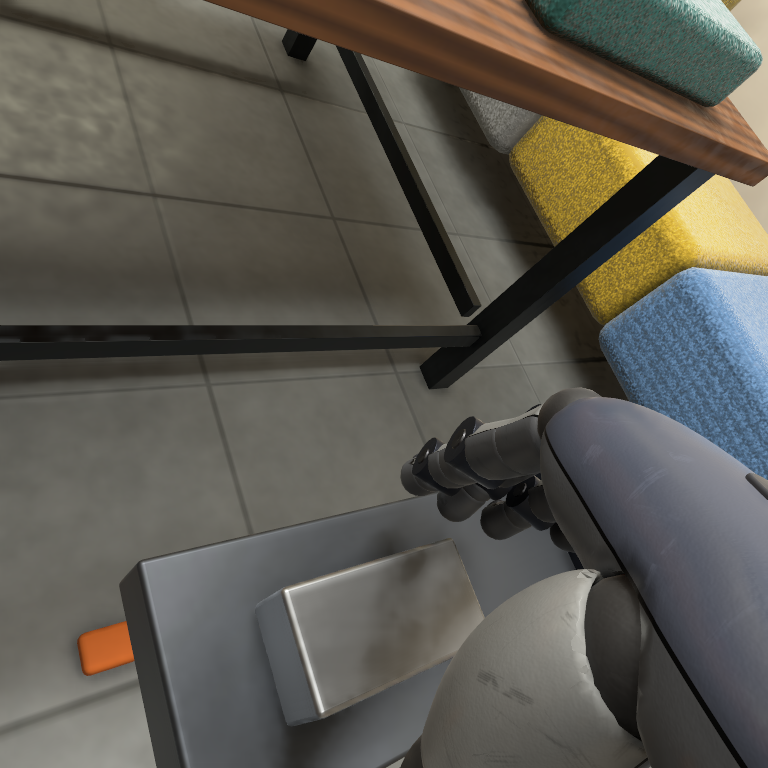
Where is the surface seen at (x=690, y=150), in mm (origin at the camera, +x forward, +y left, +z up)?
(932, -451, 344)

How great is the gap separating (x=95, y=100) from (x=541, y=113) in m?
1.215

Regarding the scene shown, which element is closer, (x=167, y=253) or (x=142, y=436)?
(x=142, y=436)

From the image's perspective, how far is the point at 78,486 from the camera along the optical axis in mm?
1054

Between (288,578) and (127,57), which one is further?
(127,57)

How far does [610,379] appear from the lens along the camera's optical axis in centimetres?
216.2

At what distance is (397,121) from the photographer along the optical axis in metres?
2.244

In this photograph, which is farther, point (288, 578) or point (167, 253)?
point (167, 253)

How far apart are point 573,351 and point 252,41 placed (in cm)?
143.3

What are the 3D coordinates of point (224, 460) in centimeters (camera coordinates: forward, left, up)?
(122.3, 30.8, -14.8)

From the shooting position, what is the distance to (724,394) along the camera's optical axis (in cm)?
155.6

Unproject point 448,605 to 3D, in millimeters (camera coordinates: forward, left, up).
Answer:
(208, -21, -73)

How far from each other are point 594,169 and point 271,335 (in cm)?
120.8

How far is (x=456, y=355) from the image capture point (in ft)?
5.098

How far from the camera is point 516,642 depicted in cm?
9.5

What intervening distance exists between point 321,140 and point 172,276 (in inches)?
31.57

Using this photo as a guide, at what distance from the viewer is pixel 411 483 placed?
8.43 inches

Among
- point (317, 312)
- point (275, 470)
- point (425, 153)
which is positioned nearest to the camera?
point (275, 470)

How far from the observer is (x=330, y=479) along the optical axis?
1335 millimetres

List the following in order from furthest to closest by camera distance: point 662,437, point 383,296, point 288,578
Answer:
1. point 383,296
2. point 288,578
3. point 662,437

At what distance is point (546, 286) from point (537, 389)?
616mm

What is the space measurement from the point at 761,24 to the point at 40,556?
2850 mm

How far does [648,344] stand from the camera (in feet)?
5.575
